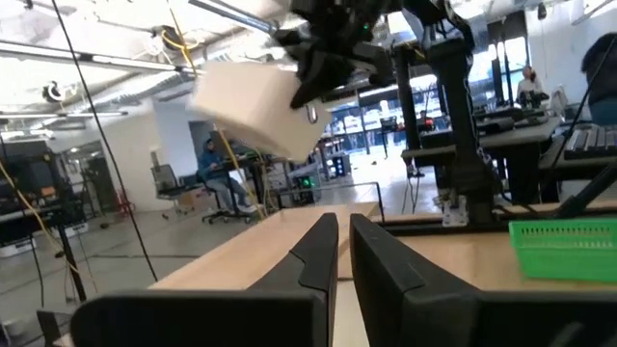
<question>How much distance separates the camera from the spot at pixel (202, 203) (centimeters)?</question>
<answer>512.8</answer>
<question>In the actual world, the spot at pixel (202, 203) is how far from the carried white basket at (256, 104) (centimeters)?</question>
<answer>508.0</answer>
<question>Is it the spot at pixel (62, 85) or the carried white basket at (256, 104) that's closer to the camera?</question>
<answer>carried white basket at (256, 104)</answer>
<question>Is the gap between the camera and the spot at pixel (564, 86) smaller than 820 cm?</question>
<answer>yes</answer>
